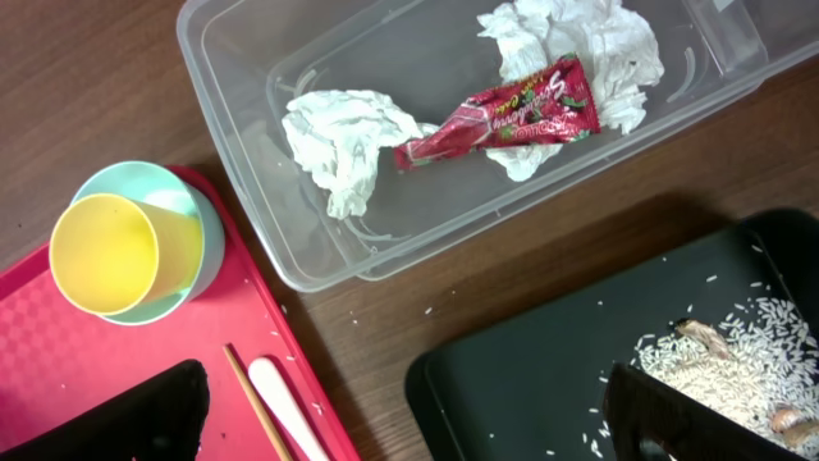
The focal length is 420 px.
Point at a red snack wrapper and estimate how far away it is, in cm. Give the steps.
Location: (535, 110)
Edges: (398, 163), (589, 91)
Apparent size = sqrt((589 - 398)**2 + (163 - 91)**2) = 204 px
Actual size ~ 13.3 cm
Depth = focal length * actual size / apparent size = 420 * 13.3 / 204 = 27.4 cm
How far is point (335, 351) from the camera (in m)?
0.320
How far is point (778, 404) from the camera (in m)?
0.270
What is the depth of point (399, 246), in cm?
27.4
